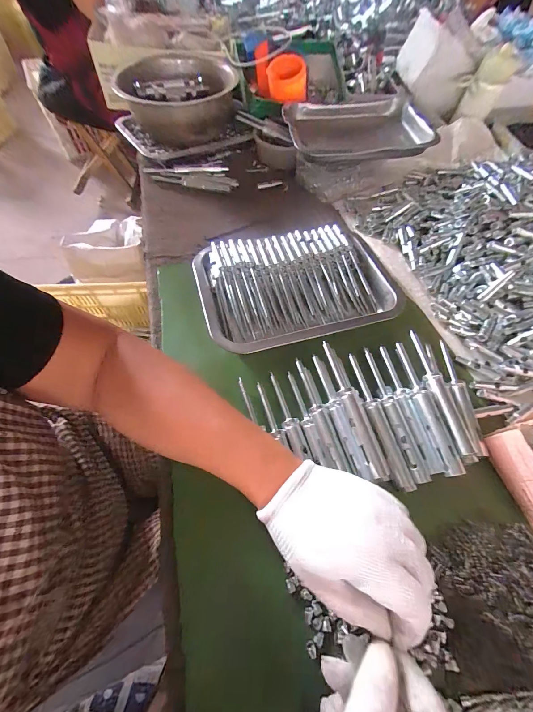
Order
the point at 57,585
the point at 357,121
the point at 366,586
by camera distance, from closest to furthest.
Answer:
the point at 366,586 → the point at 57,585 → the point at 357,121

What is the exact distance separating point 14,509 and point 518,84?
103.6 centimetres

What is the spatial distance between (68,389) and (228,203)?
1.377 feet

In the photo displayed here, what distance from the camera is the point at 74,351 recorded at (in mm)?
249

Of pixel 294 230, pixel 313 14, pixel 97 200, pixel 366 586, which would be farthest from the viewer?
pixel 97 200

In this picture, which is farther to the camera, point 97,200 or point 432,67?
point 97,200

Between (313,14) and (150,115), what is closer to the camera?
(150,115)

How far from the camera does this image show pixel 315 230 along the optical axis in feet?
1.405

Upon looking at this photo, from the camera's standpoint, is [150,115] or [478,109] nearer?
[150,115]

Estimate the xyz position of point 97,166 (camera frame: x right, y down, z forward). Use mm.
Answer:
(-771, -863, 1293)

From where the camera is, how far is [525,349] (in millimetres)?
367

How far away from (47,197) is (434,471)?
188.9 cm

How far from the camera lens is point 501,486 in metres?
0.297

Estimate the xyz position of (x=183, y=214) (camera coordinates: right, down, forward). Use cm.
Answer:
(-14.8, -25.3, 50.7)

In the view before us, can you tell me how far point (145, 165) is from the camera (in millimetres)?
529

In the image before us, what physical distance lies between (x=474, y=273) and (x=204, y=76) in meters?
0.646

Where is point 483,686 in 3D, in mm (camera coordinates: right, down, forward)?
(171, 260, 223)

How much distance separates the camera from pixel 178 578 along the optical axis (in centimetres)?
24.9

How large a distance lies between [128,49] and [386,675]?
954mm

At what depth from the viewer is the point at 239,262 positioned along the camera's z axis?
1.256 feet

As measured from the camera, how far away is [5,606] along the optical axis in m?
0.174

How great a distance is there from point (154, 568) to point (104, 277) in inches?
32.46

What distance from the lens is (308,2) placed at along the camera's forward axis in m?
0.768
